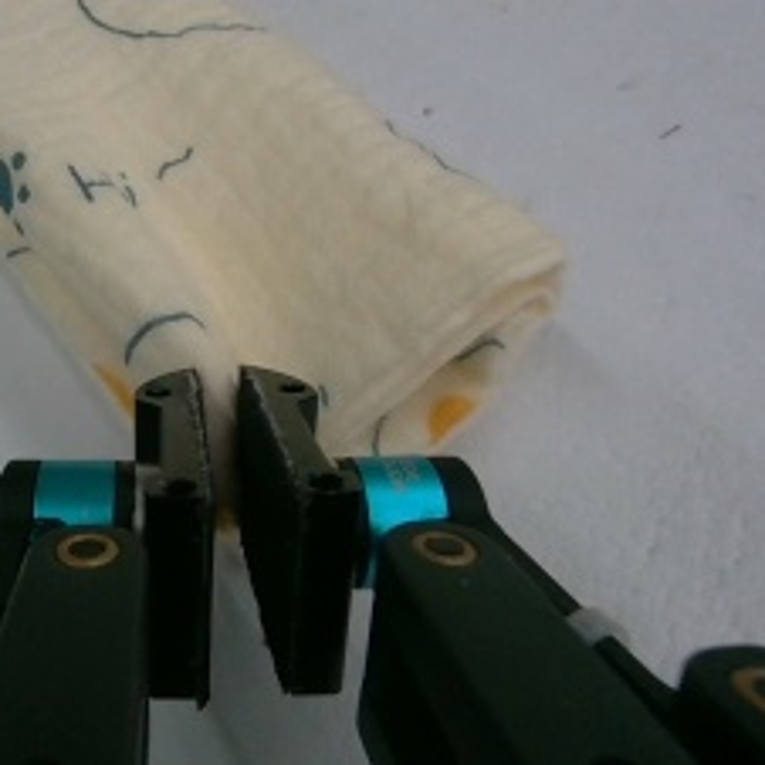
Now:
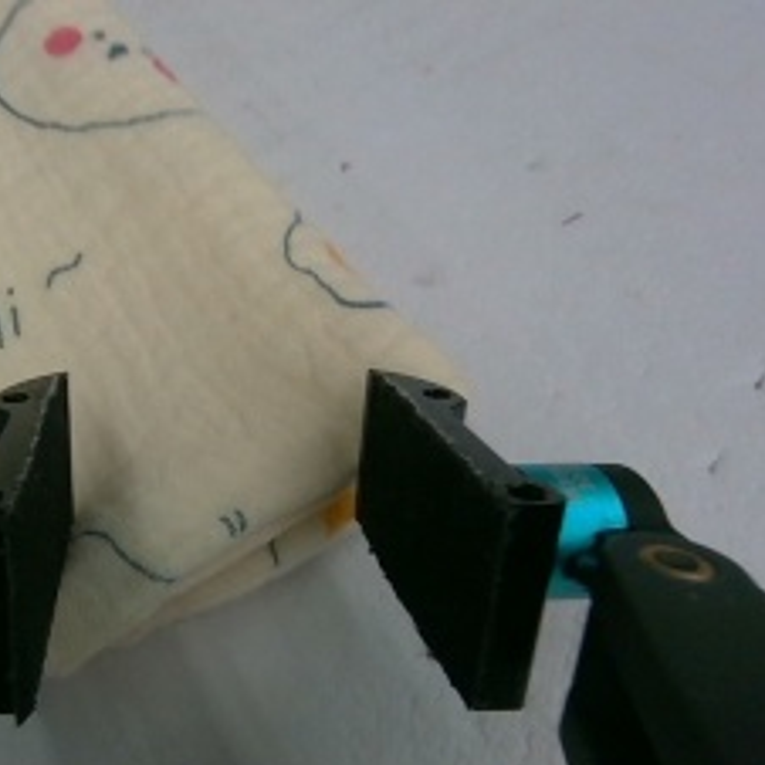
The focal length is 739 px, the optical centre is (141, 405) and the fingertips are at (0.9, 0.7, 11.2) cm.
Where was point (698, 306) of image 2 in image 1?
out of view
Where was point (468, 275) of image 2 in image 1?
[566, 199]
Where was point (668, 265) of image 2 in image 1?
out of view
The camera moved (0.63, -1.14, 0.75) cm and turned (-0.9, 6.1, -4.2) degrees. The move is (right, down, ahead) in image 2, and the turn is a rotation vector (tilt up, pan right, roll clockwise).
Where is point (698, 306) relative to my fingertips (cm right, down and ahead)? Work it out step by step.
In image 1: out of view, so can't triangulate
Estimated depth ≈ 12.9 cm
Right of the camera ≈ 9.9 cm
Down from the camera ≈ -1.7 cm
From the fingertips = (right, down, depth) - fingertips = (9.9, -1.7, 12.9) - (0.9, 0.7, 11.2) = (9.0, -2.4, 1.7) cm
Between the fingers? no
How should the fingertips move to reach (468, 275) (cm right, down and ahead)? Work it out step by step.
In image 1: (566, 199)
Lens distortion: small
Corrected for the turn = (566, 199) rotated by (0.9, -6.1, 4.2) degrees = (482, 225)
Parallax in y = 225 - 275 = -50 px
Pixels from centre = 225 - 405 = -180 px
Depth = (focal length · move down - pixels from centre · move ahead) / parallax = (739 · (-1.14) - (-180) · 0.75) / (-50) = (-842.46 - (-135)) / (-50) = -707.46 / (-50) = 14.1 cm
Right of the camera = (x - centre x) · depth / focal length = (468 - 141) · 14.1 / 739 = 6.2 cm
Down from the camera = (y - centre y) · depth / focal length = (275 - 405) · 14.1 / 739 = -2.5 cm
From the fingertips = (right, down, depth) - fingertips = (6.2, -2.5, 14.1) - (0.9, 0.7, 11.2) = (5.3, -3.2, 2.9) cm
Between the fingers? no
